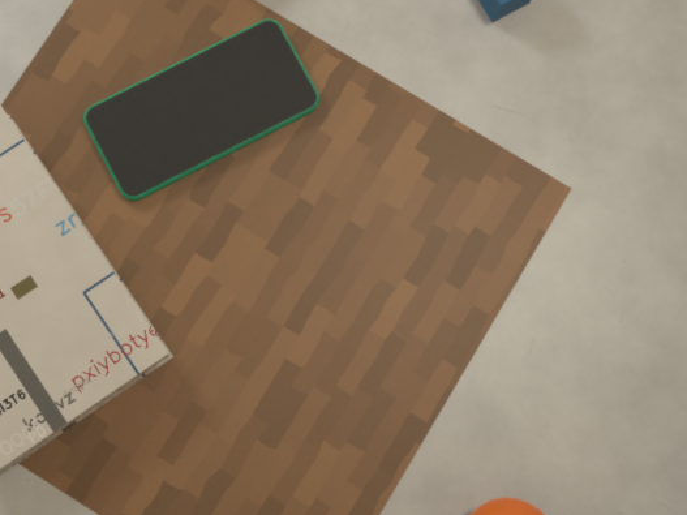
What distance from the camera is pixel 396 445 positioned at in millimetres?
683

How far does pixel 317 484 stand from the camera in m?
0.676

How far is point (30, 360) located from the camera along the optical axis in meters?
0.645

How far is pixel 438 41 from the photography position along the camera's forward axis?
732mm

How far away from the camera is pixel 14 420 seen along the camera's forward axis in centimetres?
63.8

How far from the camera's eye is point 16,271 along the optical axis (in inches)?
25.72

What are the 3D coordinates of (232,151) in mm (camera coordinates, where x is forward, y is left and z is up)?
(704, 75, 72)

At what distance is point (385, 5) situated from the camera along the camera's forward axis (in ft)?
2.406

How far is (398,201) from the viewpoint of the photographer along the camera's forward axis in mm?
710

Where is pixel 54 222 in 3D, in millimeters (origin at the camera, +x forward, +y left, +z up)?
(660, 186, 23)

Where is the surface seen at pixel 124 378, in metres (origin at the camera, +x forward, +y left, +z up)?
(0.647, 0.138, -0.076)

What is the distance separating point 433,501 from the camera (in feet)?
2.229
